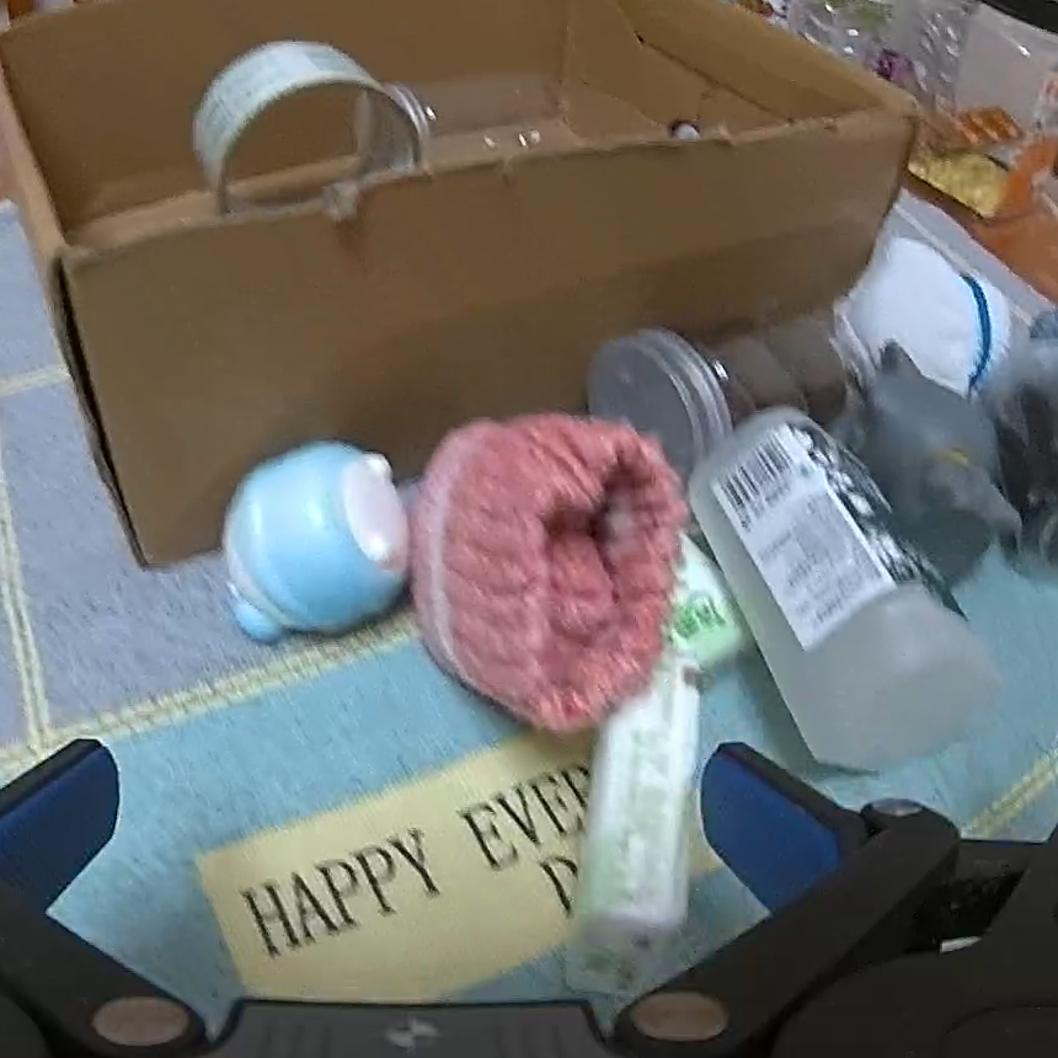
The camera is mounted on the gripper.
Which horizontal direction does the pale blue toy take toward the frosted bottle in this image, right or left?
right
Please state whether the pink rolled cloth near (550, 567) is down or up from the cardboard box near (457, 283) in the image frame.
down
Taking the pink rolled cloth near (550, 567) as reference, does the frosted bottle lie to the right or left of it in the picture?
right
To get to the cardboard box near (457, 283) in this view, which way must the frosted bottle slide, left or right?
left
Is the pale blue toy narrow enough for fingers limited to a 2 cm opening? (Y/N)
N
